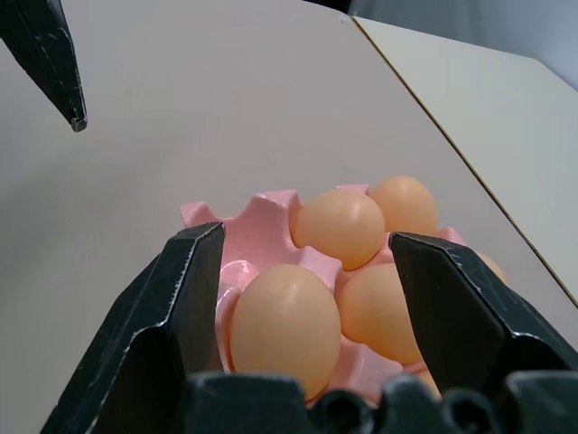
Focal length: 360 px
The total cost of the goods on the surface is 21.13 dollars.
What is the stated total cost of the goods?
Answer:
The stated total cost of the goods is 21.13 dollars.
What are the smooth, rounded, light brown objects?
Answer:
Eggs
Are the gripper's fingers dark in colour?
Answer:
Yes, the gripper's fingers are dark in colour.
Can you see whether the point at [256, 226] or the spot at pixel [378, 66] is farther from the camera?
Answer:
the spot at pixel [378, 66]
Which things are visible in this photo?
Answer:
Eggs, a pink egg carton, black gripper fingers and a pale surface
Give the 3D distance separating the spot at pixel [347, 288] and the point at [256, 226]. Report lengths in m.
Answer:
0.050m
The spot at pixel [248, 328]: more than 0.053m from the lens or not?
Answer:
yes
